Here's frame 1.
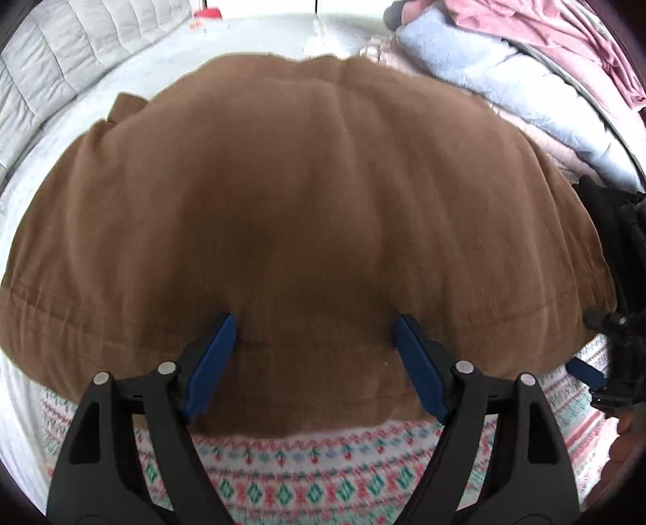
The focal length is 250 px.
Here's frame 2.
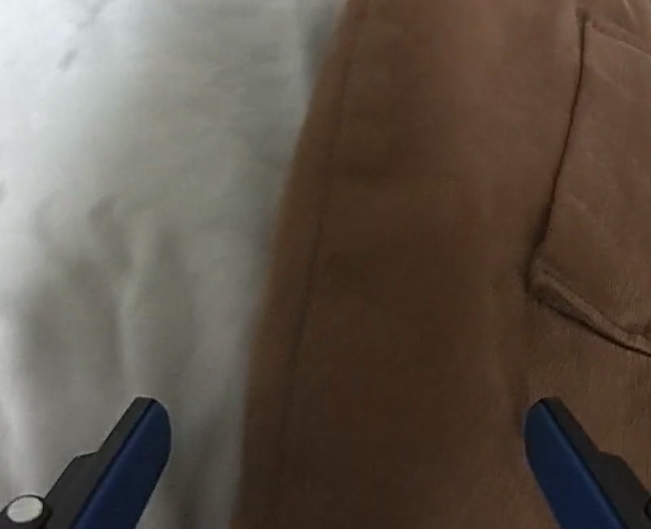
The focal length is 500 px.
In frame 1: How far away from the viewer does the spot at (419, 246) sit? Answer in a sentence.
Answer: The spot at (419, 246) sits about 11.6 centimetres away.
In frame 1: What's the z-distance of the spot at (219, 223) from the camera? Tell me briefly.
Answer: Approximately 11.9 centimetres.
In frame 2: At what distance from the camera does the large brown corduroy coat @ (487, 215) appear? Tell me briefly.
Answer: Close to 13.3 centimetres.
